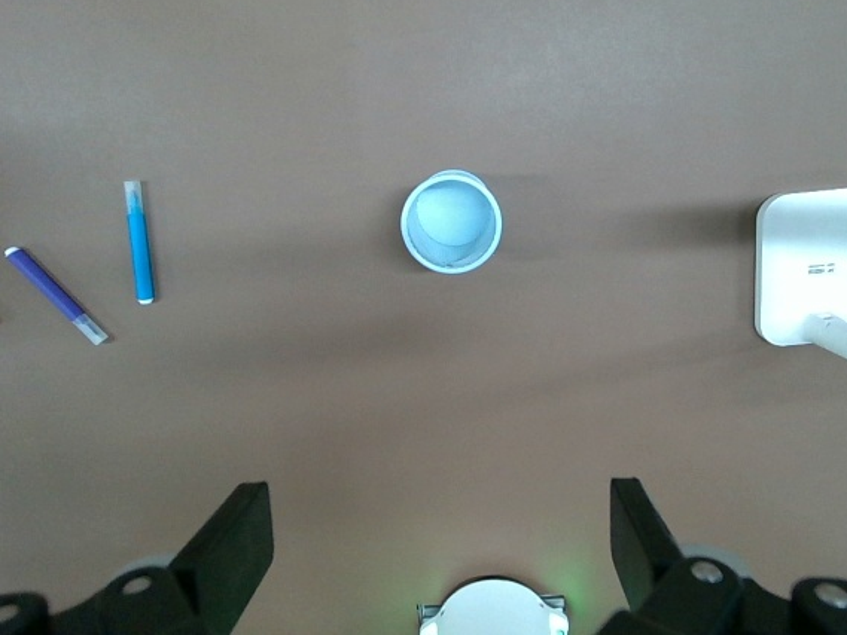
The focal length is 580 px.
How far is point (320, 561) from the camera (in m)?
0.710
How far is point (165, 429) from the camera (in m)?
0.665
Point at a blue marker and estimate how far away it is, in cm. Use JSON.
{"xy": [18, 256], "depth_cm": 60.4}
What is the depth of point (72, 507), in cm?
68.9
